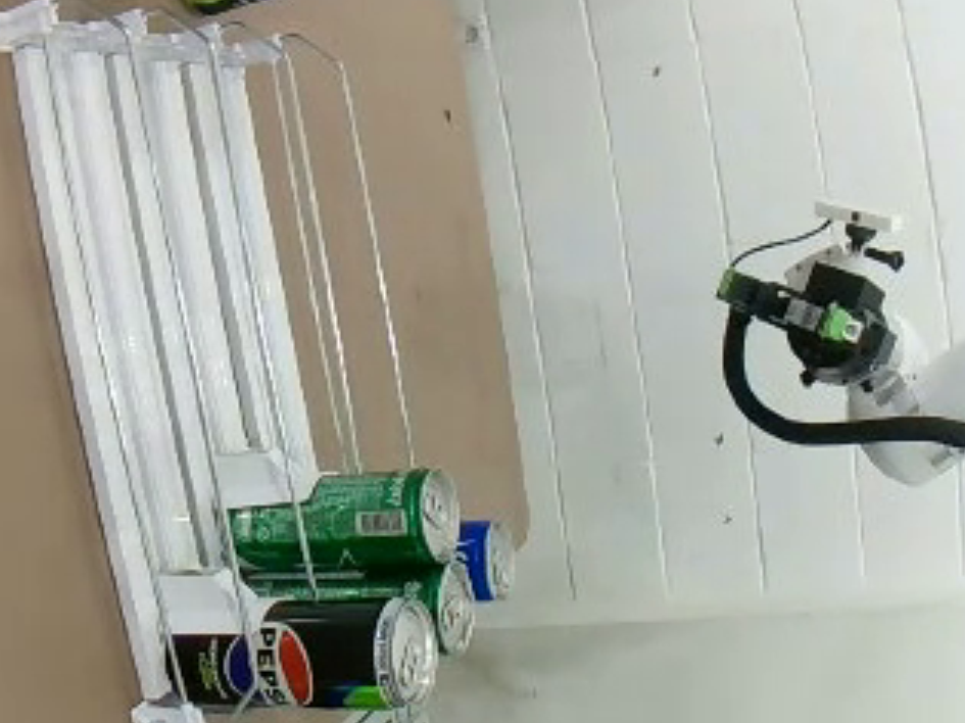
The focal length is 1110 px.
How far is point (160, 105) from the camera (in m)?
0.598
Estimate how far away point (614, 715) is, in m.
2.129
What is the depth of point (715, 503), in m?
1.996
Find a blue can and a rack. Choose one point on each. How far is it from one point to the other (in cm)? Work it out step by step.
Blue can: at (482, 540), depth: about 67.7 cm
Rack: at (142, 102), depth: about 58.5 cm
Difference across the image: about 31.5 cm
Depth difference = 67.7 - 58.5 = 9.2 cm
Total distance = sqrt(difference across the image^2 + depth difference^2) = sqrt(31.5^2 + 9.2^2) = 32.8 cm
